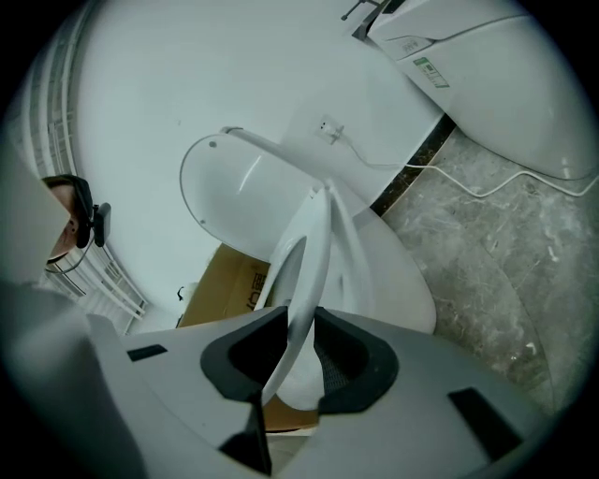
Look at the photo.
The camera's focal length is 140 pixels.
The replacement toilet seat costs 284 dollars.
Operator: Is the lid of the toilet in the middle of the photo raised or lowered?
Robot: The lid is raised.
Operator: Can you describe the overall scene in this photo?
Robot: A gripper with black-tipped jaws is holding the white seat ring of a toilet in a white-walled room. A cardboard box sits nearby, and another white fixture stands on the grey marbled floor. A white cord runs from a plug on the wall.
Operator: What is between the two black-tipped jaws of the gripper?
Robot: The white toilet seat ring
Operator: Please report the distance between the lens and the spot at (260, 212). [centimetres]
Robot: 40.5 cm
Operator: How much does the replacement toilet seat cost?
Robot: The replacement toilet seat costs 284 dollars.
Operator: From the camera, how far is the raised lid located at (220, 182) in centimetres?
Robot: 36.0 cm
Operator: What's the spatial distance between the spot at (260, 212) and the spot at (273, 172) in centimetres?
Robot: 12.8 cm
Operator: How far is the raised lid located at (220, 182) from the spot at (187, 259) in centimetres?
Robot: 102.6 cm
